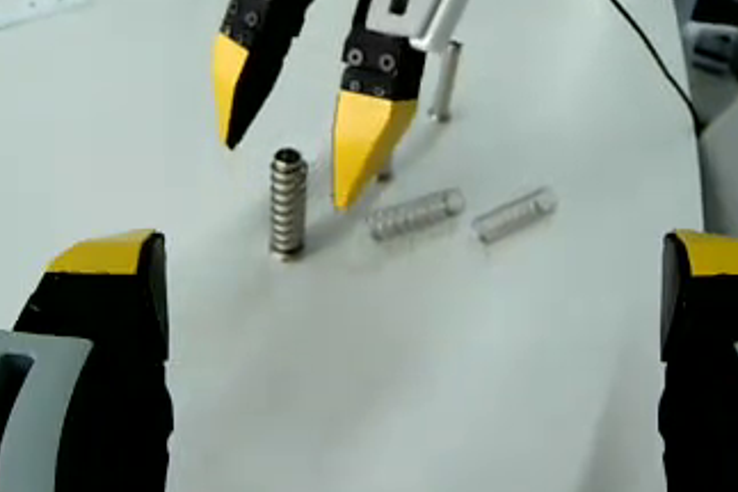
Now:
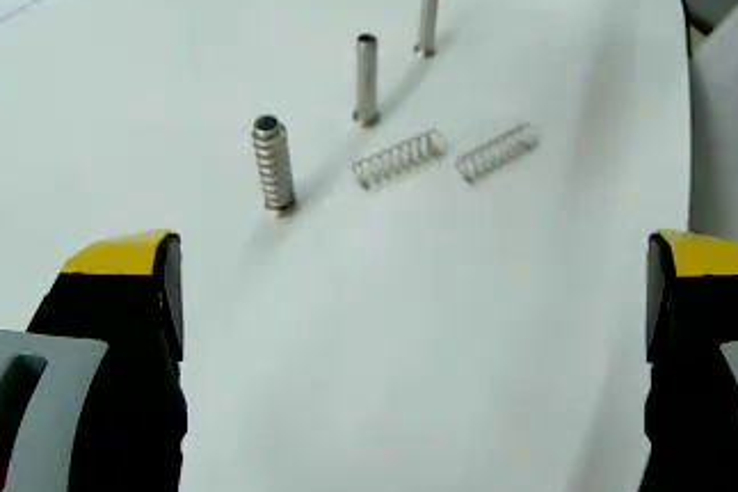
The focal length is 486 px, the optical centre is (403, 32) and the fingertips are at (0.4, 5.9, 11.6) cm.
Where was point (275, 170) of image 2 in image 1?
[290, 208]
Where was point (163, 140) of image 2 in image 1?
[163, 169]
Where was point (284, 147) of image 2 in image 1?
[303, 185]
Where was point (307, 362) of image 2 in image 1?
[311, 410]
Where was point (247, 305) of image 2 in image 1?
[248, 346]
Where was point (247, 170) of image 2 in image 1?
[259, 204]
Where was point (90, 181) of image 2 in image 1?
[80, 197]
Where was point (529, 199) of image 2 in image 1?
[542, 261]
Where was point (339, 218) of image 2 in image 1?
[349, 268]
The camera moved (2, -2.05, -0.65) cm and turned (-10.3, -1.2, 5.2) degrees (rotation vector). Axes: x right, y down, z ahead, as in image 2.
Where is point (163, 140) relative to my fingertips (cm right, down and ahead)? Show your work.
Same point in image 1: (163, 169)
Lens distortion: too large to triangulate
Estimated depth ≈ 25.9 cm
Right of the camera ≈ -14.3 cm
Down from the camera ≈ 6.4 cm
Offset = (right, down, depth) − fingertips = (-14.3, 6.4, 25.9) − (0.4, 5.9, 11.6) = (-14.7, 0.5, 14.3) cm
Is that point where the fingertips would close? no
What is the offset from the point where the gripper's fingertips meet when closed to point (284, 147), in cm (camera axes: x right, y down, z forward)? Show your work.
Same point in image 1: (303, 185)
Lens distortion: small
Corrected for the turn = (303, 185) rotated by (10.3, 1.2, -5.2) degrees = (327, 100)
Disparity in y = 100 − 147 = -47 px
Pixels from centre = 100 − 32 = 68 px
Depth = (focal length × move down − pixels from centre × move ahead) ÷ disparity = (486 × (-2.05) − 68 × (-0.65)) ÷ (-47) = (-996.3 − (-44.2)) ÷ (-47) = -952.1 ÷ (-47) = 20.3 cm
Right of the camera ≈ -5.2 cm
Down from the camera ≈ 5.0 cm
Offset = (right, down, depth) − fingertips = (-5.2, 5.0, 20.3) − (0.4, 5.9, 11.6) = (-5.6, -0.9, 8.7) cm
Is that point where the fingertips would close? no
